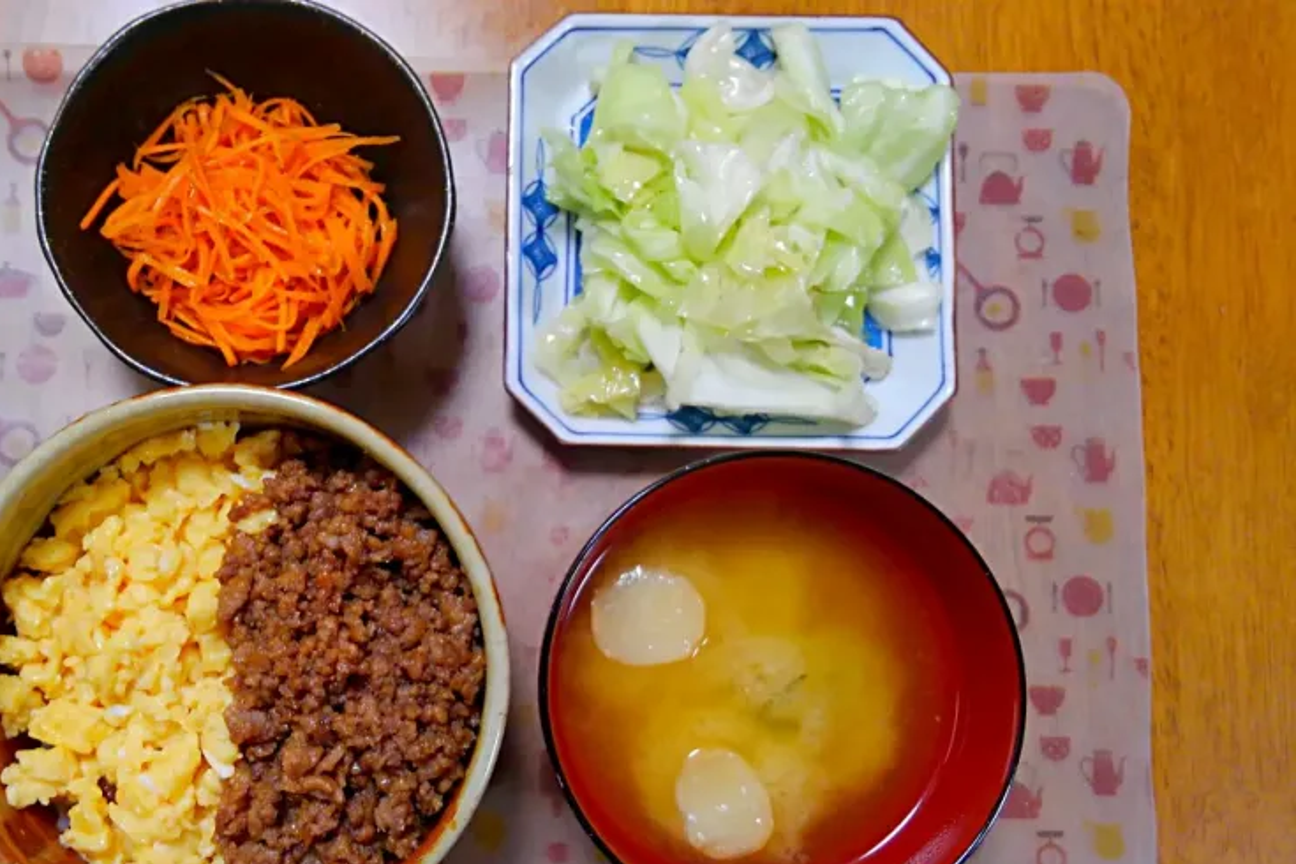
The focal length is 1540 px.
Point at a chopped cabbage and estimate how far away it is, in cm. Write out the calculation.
Position in the image: (744, 233)
Endpoints: (558, 381), (949, 89)
Size in the image = sqrt((949 - 558)**2 + (381 - 89)**2) = 488 px
Real size ~ 12.2 cm
Depth = focal length * real size / size in the image = 1540 * 12.2 / 488 = 38.5 cm
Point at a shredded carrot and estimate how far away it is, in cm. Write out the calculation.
Position in the image: (249, 224)
Endpoints: (104, 189), (383, 260)
Size in the image = sqrt((383 - 104)**2 + (260 - 189)**2) = 288 px
Real size ~ 7.0 cm
Depth = focal length * real size / size in the image = 1540 * 7.0 / 288 = 37.4 cm
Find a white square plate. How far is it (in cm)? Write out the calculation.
Position in the image: (559, 244)
Endpoints: (510, 67), (930, 417)
Size in the image = sqrt((930 - 510)**2 + (417 - 67)**2) = 547 px
Real size ~ 14.0 cm
Depth = focal length * real size / size in the image = 1540 * 14.0 / 547 = 39.4 cm
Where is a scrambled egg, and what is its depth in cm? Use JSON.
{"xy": [133, 663], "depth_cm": 34.0}
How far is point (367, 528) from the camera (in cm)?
33.9
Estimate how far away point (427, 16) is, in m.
0.418
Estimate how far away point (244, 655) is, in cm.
33.8
